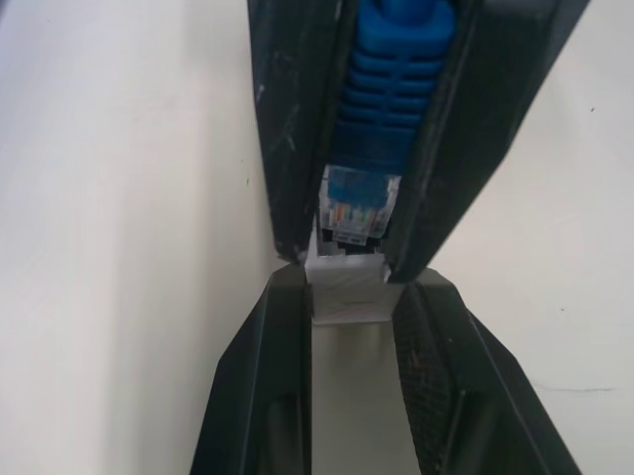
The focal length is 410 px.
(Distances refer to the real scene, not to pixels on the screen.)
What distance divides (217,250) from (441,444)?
0.239 ft

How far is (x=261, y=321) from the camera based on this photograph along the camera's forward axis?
2.79 inches

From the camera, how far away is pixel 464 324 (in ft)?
0.226

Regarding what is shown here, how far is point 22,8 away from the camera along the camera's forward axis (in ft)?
0.476

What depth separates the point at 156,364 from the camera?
99mm

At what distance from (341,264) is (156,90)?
0.094 metres

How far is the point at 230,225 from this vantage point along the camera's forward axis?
11.2 centimetres

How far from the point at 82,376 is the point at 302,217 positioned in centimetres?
7.8

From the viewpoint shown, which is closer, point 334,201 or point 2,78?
point 334,201

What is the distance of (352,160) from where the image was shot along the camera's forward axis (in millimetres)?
62

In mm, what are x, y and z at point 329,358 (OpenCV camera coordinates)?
(3, 28, 94)

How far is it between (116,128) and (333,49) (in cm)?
10.4

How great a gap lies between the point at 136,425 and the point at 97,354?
21 mm

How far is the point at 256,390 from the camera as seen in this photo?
0.060 metres

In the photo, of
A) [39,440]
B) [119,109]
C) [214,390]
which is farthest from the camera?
[119,109]

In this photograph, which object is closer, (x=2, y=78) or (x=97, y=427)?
(x=97, y=427)

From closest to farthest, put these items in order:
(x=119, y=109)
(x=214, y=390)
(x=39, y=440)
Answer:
(x=214, y=390) → (x=39, y=440) → (x=119, y=109)

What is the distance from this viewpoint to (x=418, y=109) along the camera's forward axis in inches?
2.14

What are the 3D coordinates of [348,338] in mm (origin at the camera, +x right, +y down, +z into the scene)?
(8, 24, 96)

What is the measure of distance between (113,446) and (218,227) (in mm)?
59

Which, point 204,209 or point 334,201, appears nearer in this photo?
point 334,201

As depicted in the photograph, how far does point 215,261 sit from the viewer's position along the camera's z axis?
0.356 ft

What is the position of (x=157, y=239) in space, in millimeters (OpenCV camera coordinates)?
(-44, 0, 112)
